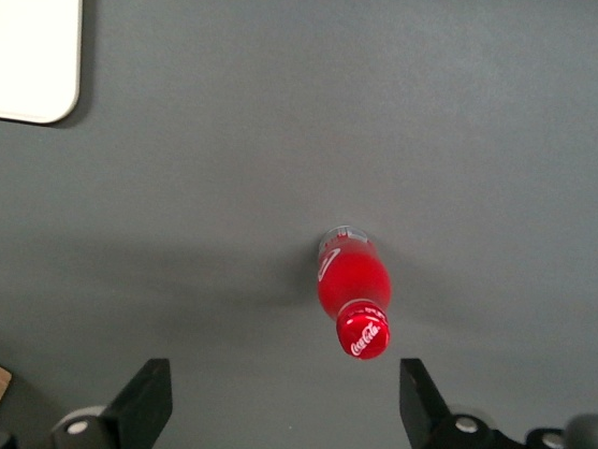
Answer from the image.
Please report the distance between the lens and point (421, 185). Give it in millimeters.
About 384 millimeters.
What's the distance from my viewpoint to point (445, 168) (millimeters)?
About 380 millimeters.
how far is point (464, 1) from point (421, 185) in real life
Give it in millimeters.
About 163 millimeters.
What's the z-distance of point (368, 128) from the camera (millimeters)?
About 377 millimeters.
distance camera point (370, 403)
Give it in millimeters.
About 425 millimeters.
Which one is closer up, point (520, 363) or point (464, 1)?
Point (464, 1).
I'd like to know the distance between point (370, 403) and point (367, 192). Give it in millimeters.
About 219 millimeters.
